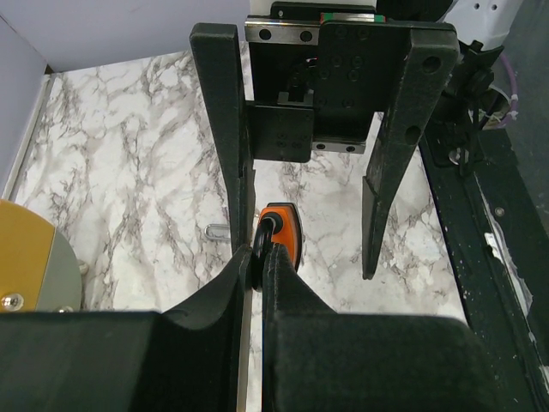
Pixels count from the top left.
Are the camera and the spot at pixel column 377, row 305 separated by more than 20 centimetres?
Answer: yep
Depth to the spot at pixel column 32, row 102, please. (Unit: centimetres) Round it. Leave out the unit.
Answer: 71
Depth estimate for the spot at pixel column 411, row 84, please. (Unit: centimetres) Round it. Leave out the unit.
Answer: 15
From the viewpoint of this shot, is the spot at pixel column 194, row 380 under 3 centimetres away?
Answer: nope
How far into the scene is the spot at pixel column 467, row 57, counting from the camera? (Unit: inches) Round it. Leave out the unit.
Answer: 16
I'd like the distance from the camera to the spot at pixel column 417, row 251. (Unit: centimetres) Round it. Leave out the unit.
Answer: 45
